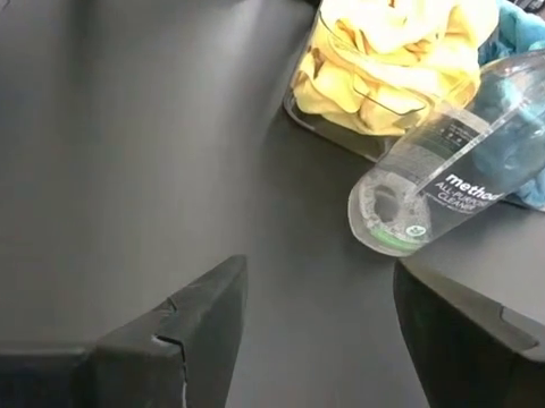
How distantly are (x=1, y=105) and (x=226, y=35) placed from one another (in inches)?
9.40

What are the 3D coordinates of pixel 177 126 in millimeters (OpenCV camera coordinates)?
(-83, -68, 329)

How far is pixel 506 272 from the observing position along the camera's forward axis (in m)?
0.399

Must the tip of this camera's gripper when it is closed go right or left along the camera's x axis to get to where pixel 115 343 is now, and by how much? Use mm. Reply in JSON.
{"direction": "left", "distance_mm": 41}

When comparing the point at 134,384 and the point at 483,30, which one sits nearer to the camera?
the point at 134,384

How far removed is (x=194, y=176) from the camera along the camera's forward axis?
309 mm

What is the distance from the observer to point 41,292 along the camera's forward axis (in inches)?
8.83

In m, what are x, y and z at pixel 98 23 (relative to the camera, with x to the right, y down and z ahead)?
(-0.165, -0.172, 0.357)

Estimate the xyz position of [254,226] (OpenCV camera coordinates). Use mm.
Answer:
(-14, 18, 306)

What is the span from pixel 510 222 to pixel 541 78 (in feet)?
0.968

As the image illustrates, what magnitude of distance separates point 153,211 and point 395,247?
20.7 cm

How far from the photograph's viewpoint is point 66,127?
28.7cm

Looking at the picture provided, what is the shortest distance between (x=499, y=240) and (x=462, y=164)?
0.779 feet

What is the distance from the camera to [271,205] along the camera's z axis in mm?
323

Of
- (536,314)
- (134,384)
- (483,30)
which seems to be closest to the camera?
(134,384)

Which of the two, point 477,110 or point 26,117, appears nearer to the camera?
point 477,110

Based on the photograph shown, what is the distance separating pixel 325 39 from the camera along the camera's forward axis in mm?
331

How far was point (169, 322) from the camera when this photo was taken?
6.6 centimetres

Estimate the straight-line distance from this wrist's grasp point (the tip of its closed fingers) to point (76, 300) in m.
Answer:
0.185

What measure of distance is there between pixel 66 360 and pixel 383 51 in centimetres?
35.9

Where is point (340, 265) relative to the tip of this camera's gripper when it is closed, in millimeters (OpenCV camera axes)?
(43, 34, 208)

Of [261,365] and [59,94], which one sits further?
[59,94]

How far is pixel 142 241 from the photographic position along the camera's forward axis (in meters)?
0.263

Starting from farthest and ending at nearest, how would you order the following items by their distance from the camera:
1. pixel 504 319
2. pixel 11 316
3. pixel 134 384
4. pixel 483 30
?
pixel 483 30 → pixel 11 316 → pixel 504 319 → pixel 134 384

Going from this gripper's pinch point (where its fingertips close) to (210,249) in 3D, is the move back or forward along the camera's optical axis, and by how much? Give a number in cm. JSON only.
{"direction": "forward", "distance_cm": 17.2}

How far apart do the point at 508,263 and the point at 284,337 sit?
299 millimetres

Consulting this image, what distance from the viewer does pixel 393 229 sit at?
310mm
